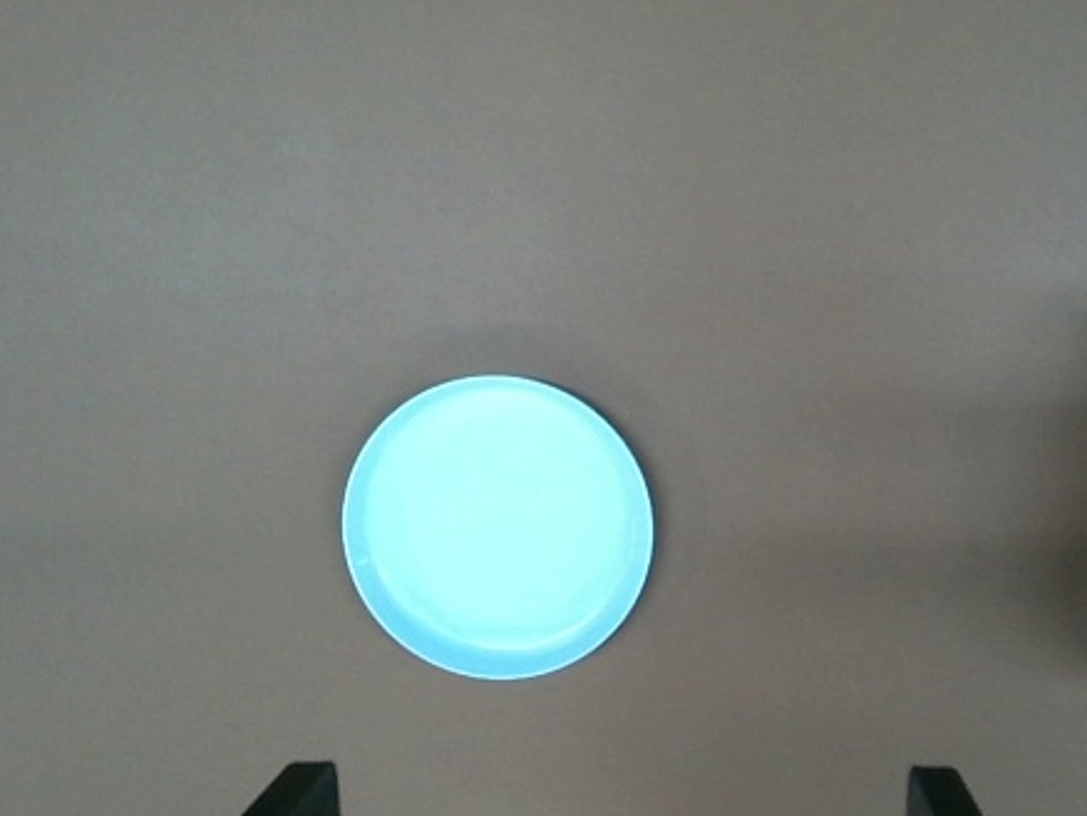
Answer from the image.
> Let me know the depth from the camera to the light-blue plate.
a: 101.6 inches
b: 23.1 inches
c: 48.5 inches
b
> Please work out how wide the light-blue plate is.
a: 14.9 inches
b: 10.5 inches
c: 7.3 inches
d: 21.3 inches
c
